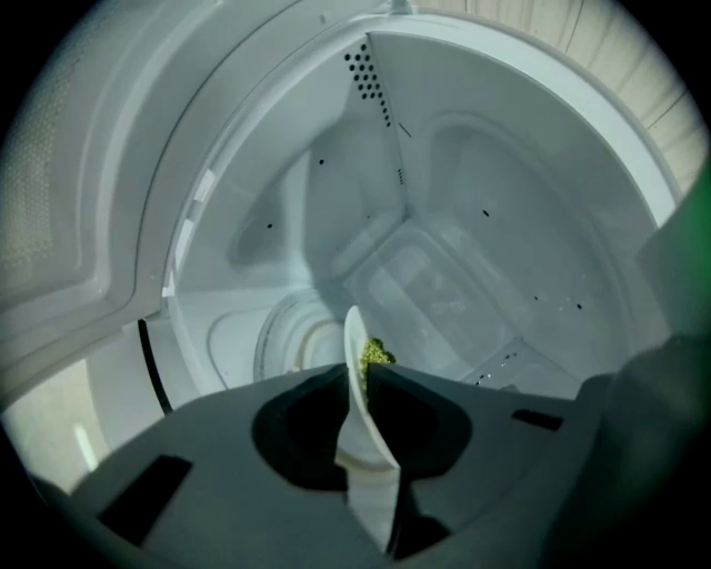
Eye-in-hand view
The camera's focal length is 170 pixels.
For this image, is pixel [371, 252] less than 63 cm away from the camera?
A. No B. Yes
B
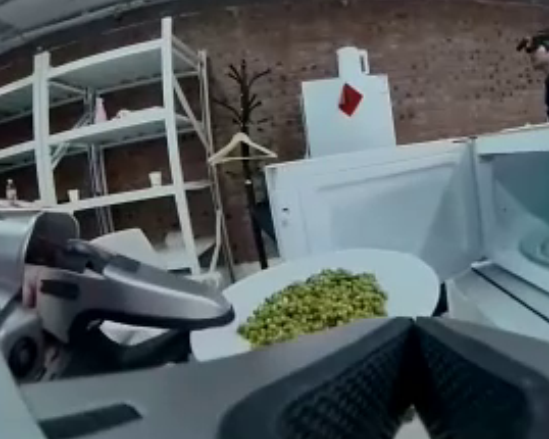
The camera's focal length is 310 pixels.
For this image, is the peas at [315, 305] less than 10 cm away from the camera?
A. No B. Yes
A
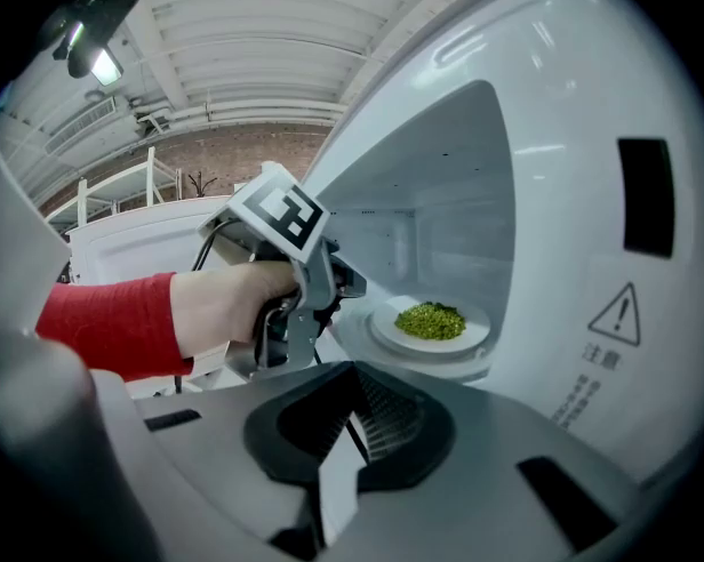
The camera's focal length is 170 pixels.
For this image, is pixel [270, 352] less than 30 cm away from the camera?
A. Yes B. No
A
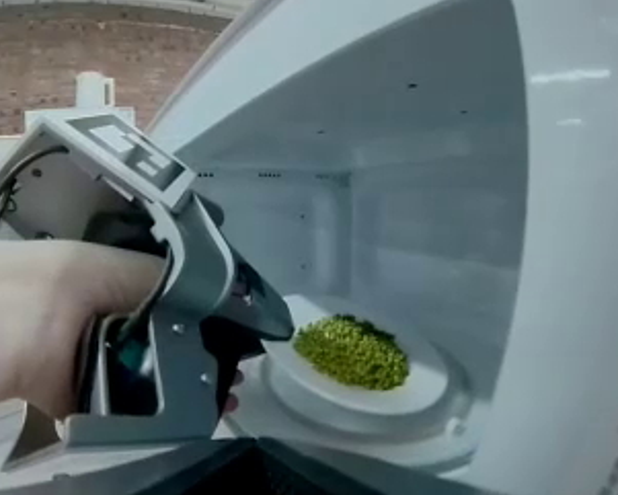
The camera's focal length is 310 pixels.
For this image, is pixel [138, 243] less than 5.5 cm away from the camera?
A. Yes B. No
B
